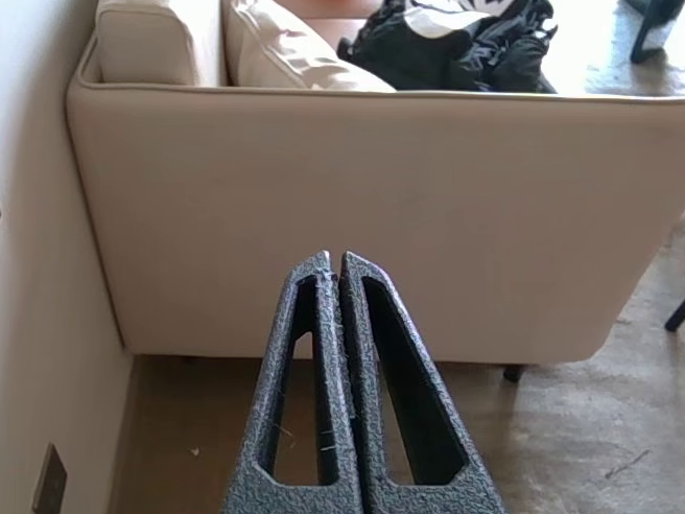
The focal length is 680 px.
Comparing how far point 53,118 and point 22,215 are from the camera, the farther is point 53,118.
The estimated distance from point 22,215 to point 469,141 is 536 mm.
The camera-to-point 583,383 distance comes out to 1394 mm.
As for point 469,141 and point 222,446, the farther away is point 222,446.
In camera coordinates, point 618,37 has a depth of 2488 mm.
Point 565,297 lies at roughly 1117 mm from the camera.
